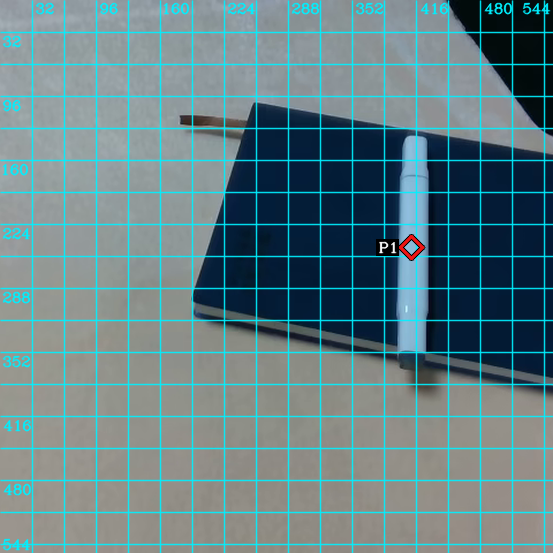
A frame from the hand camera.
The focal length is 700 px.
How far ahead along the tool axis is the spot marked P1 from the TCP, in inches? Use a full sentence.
Only counting the approach direction, the spot marked P1 is forward of the fingertip plane by 10 inches.
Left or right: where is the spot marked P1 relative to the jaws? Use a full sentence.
Relative to my fingers, the spot marked P1 is on my right.
